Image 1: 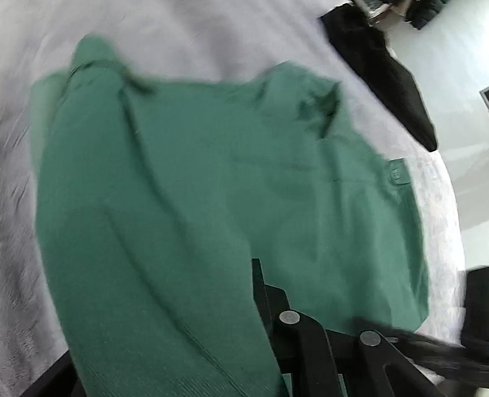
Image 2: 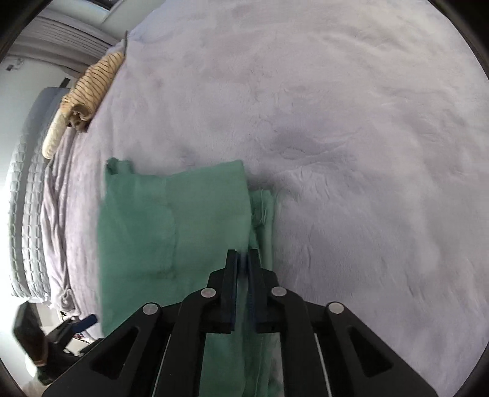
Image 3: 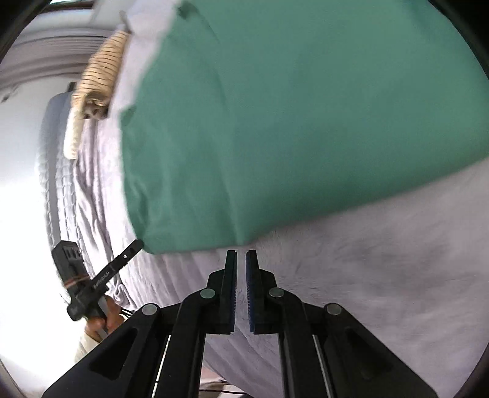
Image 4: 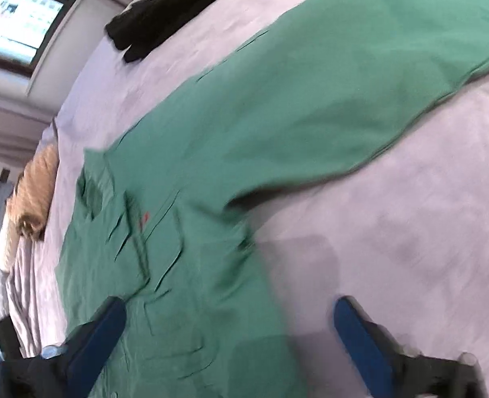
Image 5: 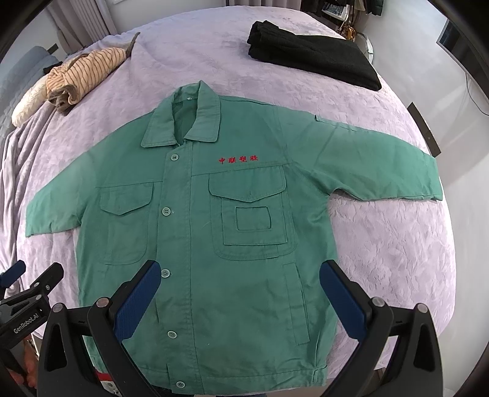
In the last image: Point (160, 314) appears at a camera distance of 25.9 cm.
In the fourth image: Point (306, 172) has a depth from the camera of 15.7 cm.
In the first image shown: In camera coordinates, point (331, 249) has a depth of 24.5 cm.
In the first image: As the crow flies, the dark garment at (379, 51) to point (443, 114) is 117.6 cm.
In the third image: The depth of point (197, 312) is 6.4 cm.
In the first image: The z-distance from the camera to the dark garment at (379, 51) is 46.7 cm.
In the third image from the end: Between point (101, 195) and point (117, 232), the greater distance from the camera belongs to point (101, 195).
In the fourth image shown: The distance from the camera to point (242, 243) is 17.1 cm.
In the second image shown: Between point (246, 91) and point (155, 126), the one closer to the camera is point (246, 91).
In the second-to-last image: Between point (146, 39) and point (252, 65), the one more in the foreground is point (252, 65).
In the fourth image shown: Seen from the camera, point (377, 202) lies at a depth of 13.2 cm.
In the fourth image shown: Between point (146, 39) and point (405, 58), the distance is 49.6 cm.
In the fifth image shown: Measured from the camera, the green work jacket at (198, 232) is 31.3 cm away.
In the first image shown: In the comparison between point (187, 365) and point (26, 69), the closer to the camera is point (187, 365).
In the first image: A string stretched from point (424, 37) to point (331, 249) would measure 177.1 cm.
